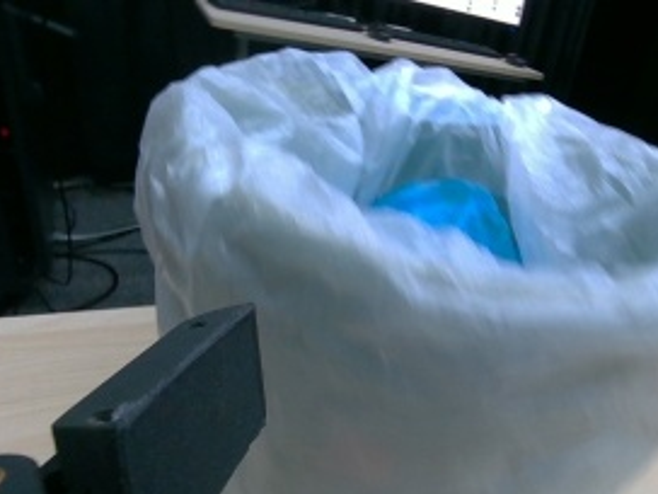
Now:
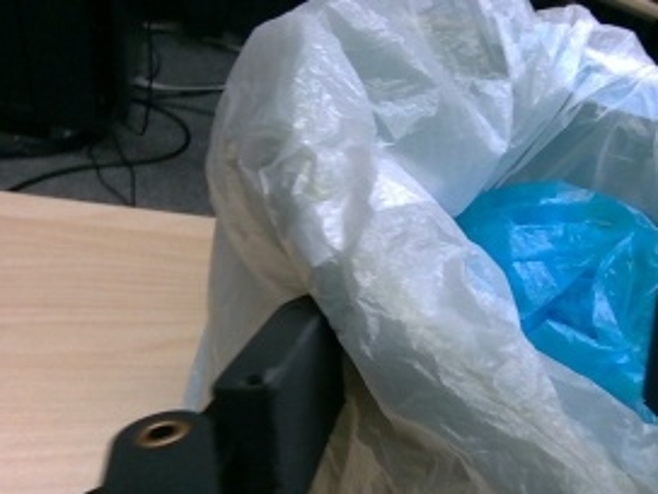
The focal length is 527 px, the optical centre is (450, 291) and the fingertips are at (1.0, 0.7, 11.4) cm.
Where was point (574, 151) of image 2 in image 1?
[427, 160]
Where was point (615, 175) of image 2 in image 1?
[462, 171]
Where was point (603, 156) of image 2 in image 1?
[448, 158]
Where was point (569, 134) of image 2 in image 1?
[419, 148]
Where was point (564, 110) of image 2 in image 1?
[409, 131]
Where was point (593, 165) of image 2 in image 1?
[444, 167]
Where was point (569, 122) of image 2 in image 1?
[416, 139]
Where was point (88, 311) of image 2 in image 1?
[49, 399]
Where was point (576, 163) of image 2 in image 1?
[432, 168]
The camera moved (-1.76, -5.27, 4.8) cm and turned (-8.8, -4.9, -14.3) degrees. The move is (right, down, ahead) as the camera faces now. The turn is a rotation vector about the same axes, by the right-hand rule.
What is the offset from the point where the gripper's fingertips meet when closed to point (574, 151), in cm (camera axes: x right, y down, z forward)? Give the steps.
In image 1: (427, 160)
Lens distortion: small
With the camera's turn undone = (427, 160) rotated by (8.8, 4.9, 14.3) degrees = (517, 74)
Disparity in y = 74 - 151 = -77 px
Pixels from centre = 74 - 291 = -217 px
Depth = (focal length × move down - pixels from centre × move ahead) / disparity = (527 × (-5.27) - (-217) × 4.8) / (-77) = (-2777.29 - (-1041.6)) / (-77) = -1735.69 / (-77) = 22.5 cm
Right of the camera = (x - centre x) × depth / focal length = (574 - 450) × 22.5 / 527 = 5.3 cm
Down from the camera = (y - centre y) × depth / focal length = (151 - 291) × 22.5 / 527 = -6.0 cm
Offset = (right, down, depth) - fingertips = (5.3, -6.0, 22.5) - (1.0, 0.7, 11.4) = (4.3, -6.7, 11.1) cm
If I closed now, would that point be between the fingertips? no
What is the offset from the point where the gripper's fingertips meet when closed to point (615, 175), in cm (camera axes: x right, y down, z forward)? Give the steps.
In image 1: (462, 171)
Lens distortion: small
With the camera's turn undone = (462, 171) rotated by (8.8, 4.9, 14.3) degrees = (550, 94)
Disparity in y = 94 - 175 = -81 px
Pixels from centre = 94 - 291 = -197 px
Depth = (focal length × move down - pixels from centre × move ahead) / disparity = (527 × (-5.27) - (-197) × 4.8) / (-81) = (-2777.29 - (-945.6)) / (-81) = -1831.69 / (-81) = 22.6 cm
Right of the camera = (x - centre x) × depth / focal length = (615 - 450) × 22.6 / 527 = 7.1 cm
Down from the camera = (y - centre y) × depth / focal length = (175 - 291) × 22.6 / 527 = -5.0 cm
Offset = (right, down, depth) - fingertips = (7.1, -5.0, 22.6) - (1.0, 0.7, 11.4) = (6.1, -5.7, 11.2) cm
If I closed now, would that point be between the fingertips? no
